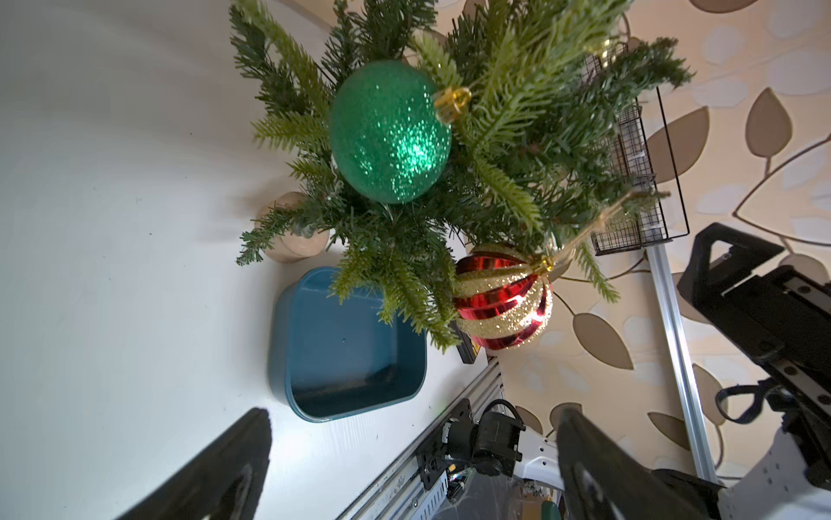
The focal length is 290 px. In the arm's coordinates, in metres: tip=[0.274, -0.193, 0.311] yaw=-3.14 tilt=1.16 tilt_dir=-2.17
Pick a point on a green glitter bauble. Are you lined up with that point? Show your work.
Green glitter bauble: pixel (391, 139)
Going straight down, the gripper lands at: (154, 399)
Offset right in the image ≈ -0.021 m (as if seen from straight overhead; perspective puts the point's pixel right of the landing spot)
Offset up in the image ≈ 0.092 m
Image right, in the arm's axes = (cos(yaw), sin(yaw)) = (cos(-3.14), sin(-3.14)) = (-1.000, -0.002)
Image up, in the arm's axes = (-sin(yaw), cos(yaw)) = (0.002, -1.000)
Move = offset right · image right + offset up · image up = -0.021 · (-1.000, -0.002) + 0.092 · (0.002, -1.000) = (0.021, -0.092) m
Goal = tip + move = (0.274, -0.193) + (0.021, -0.092) = (0.295, -0.285) m
Length of the move = √(0.021² + (-0.092)²) = 0.094 m
Lined up (within 0.02 m)? 0.094 ≥ 0.02, so no
